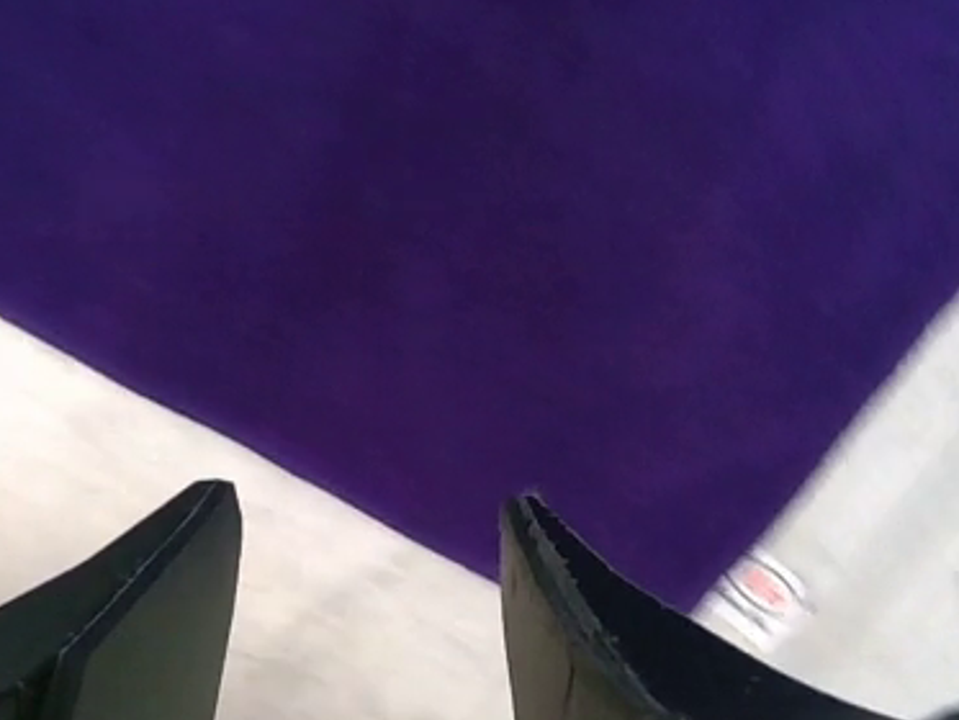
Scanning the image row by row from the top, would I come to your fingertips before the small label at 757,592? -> Yes.
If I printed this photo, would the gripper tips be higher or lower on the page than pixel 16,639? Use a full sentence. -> The gripper tips are higher in the photo.
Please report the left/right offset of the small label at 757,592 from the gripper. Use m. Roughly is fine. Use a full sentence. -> The lateral offset of the small label at 757,592 from the gripper fingertips is 0.11 meters right.
